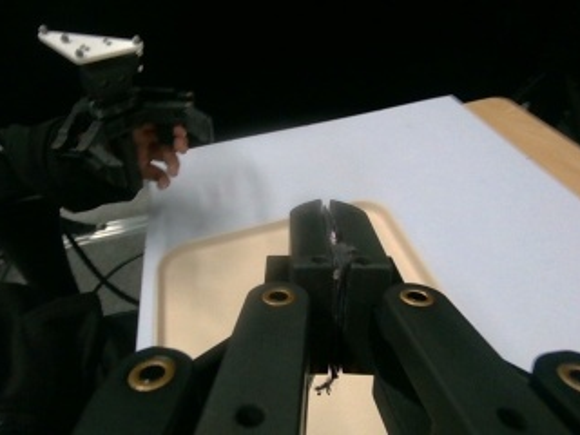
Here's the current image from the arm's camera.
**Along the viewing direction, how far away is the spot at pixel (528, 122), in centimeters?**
60.8 cm

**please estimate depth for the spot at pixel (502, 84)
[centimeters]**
136.9 cm

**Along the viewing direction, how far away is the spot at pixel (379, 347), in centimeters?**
7.9 cm

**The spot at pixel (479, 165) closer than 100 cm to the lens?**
yes

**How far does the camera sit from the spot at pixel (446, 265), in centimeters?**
39.9 cm

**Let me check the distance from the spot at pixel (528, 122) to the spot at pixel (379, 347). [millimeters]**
657 mm

